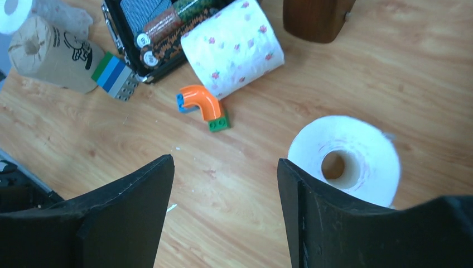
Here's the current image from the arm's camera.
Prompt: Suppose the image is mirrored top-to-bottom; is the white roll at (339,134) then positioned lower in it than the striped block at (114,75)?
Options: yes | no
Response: no

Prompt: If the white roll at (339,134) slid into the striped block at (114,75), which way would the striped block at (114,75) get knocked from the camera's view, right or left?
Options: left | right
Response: left

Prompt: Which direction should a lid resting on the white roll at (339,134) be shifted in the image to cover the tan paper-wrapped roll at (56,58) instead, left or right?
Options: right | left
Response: left

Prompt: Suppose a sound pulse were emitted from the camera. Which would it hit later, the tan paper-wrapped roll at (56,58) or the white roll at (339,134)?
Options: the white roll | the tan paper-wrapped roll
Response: the tan paper-wrapped roll

